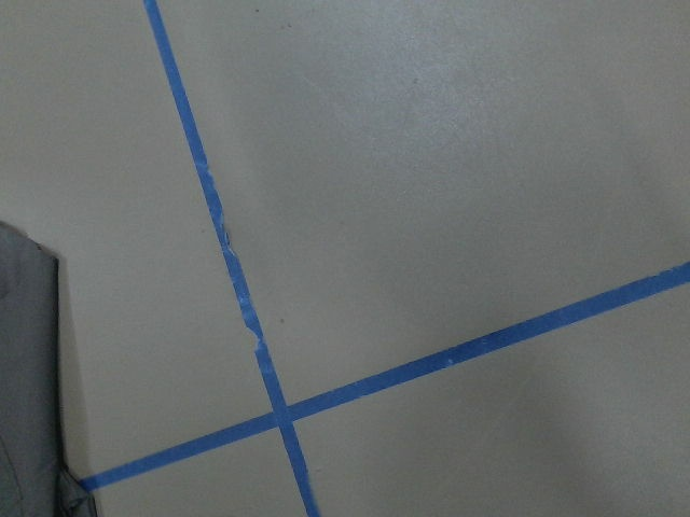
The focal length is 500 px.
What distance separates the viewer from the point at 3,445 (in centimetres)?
37.4

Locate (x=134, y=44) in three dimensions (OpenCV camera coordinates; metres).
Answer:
(-0.160, -0.161, 0.376)

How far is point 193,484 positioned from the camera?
33.4 centimetres

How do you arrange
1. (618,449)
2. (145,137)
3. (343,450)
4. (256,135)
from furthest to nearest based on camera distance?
(145,137)
(256,135)
(343,450)
(618,449)

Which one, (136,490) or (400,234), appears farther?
(136,490)

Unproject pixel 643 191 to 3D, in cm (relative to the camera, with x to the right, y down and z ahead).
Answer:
(16.5, -3.7, 27.8)

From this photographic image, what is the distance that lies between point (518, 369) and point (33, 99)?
16.28 inches

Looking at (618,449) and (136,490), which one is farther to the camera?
(136,490)

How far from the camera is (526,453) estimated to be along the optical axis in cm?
28.3

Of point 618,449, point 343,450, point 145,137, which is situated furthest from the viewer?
point 145,137

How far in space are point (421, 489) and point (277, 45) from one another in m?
0.303

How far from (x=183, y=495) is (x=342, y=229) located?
0.685 ft

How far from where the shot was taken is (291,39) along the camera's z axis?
13.47 inches

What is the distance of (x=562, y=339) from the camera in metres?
0.282

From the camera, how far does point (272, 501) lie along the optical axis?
1.045 ft

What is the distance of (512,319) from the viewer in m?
0.290

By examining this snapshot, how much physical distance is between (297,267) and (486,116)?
152 mm

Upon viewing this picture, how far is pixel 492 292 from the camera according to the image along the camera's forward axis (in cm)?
29.4

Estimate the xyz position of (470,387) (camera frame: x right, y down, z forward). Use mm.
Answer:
(73, 77, 293)

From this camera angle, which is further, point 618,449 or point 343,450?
point 343,450

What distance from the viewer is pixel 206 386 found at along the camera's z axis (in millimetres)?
338

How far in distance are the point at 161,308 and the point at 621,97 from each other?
0.322 meters

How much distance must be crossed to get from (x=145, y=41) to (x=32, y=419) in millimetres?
294
